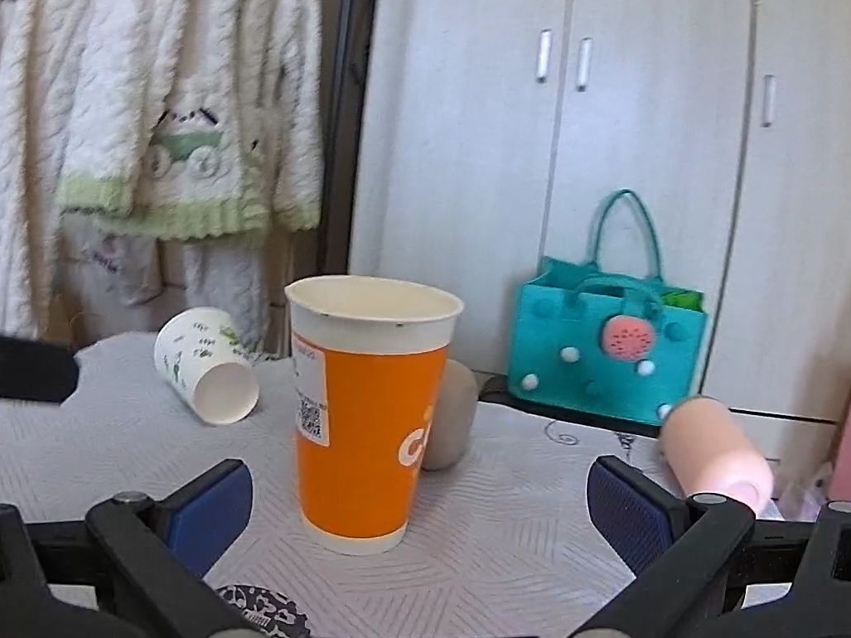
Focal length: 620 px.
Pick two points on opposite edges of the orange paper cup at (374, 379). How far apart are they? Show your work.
Physical span ≈ 14.8 cm
Opposite edges: (374, 277), (374, 553)
Span in the image = 553 - 277 = 276 px
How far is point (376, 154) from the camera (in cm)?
112.4
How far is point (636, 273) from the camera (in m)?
1.076
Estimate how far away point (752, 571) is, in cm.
7.7
